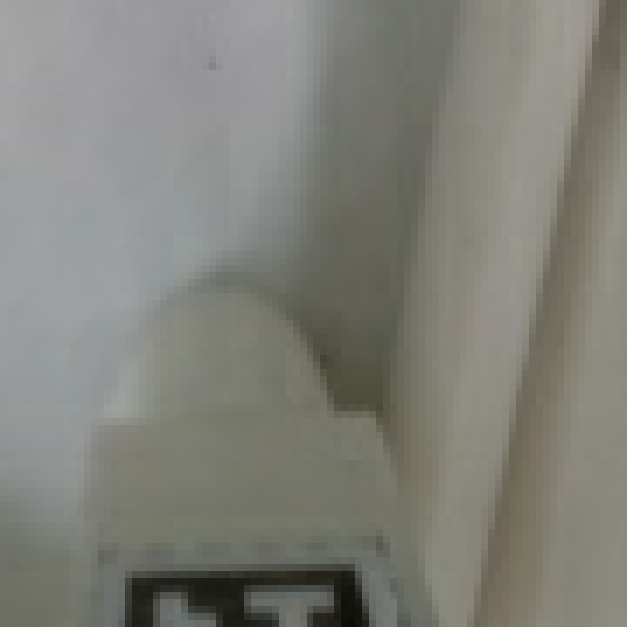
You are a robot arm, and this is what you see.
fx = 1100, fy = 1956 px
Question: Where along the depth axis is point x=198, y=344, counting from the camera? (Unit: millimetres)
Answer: 128 millimetres.

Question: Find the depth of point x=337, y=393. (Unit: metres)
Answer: 0.140 metres.

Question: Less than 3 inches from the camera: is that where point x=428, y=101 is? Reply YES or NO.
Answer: NO.

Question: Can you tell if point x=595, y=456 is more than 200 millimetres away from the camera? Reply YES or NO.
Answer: NO.

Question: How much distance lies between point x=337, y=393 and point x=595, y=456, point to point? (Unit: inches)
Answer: 1.3 inches.

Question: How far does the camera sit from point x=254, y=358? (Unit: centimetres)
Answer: 12.6 centimetres.

